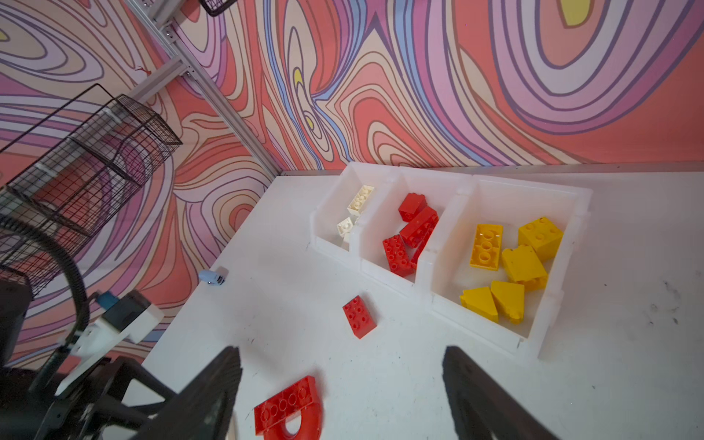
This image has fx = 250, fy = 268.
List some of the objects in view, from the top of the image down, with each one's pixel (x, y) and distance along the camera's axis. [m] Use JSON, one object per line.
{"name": "white divided bin", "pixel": [462, 202], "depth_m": 0.333}
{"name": "red toy brick", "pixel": [413, 203], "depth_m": 0.432}
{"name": "white toy brick", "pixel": [355, 207], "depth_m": 0.526}
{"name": "white toy brick", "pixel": [344, 227], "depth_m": 0.513}
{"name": "yellow toy brick", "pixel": [541, 234], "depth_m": 0.292}
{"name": "red toy brick", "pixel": [412, 234], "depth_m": 0.397}
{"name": "yellow toy brick", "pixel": [486, 252], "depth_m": 0.330}
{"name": "red toy brick", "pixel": [398, 258], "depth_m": 0.397}
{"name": "yellow toy brick", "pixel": [522, 265], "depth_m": 0.292}
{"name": "yellow toy brick", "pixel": [509, 297], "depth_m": 0.281}
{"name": "yellow toy brick", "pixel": [480, 301], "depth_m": 0.291}
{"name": "red toy brick", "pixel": [360, 320], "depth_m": 0.371}
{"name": "red toy brick", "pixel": [275, 410], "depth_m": 0.352}
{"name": "red arch block", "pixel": [271, 415], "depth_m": 0.351}

